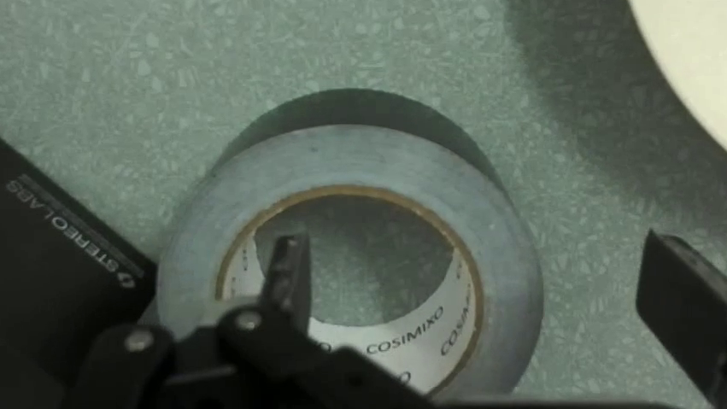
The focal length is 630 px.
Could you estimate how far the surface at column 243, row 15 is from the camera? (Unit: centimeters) 21.1
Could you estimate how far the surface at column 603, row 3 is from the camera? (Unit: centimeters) 20.7
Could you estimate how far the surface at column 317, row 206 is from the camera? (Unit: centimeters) 23.6
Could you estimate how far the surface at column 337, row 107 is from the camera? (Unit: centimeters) 19.3
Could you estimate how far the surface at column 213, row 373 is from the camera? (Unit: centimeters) 11.2
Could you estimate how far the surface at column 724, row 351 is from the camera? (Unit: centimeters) 12.8
